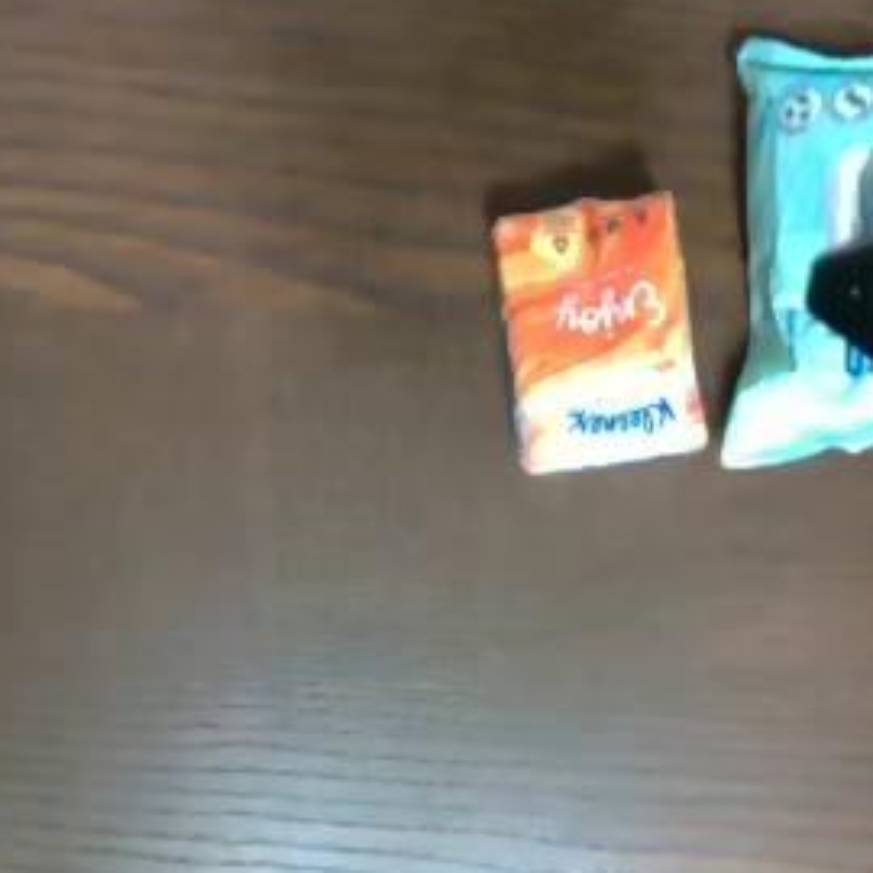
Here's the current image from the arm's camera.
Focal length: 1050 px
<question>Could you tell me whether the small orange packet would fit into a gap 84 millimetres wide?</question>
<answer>yes</answer>
